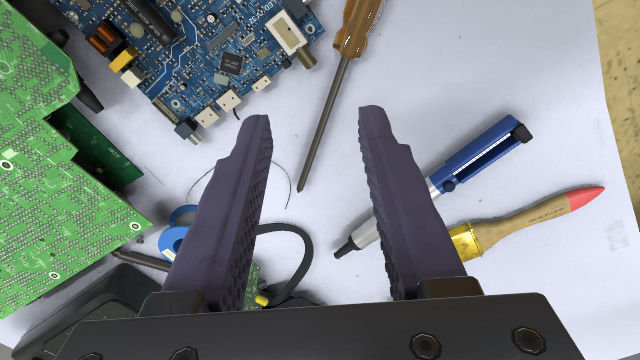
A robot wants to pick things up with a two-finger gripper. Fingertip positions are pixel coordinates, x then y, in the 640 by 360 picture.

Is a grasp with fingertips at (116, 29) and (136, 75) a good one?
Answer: No

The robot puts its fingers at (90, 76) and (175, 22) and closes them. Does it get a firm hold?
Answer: No

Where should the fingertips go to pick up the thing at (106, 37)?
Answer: [[70, 9], [171, 78]]

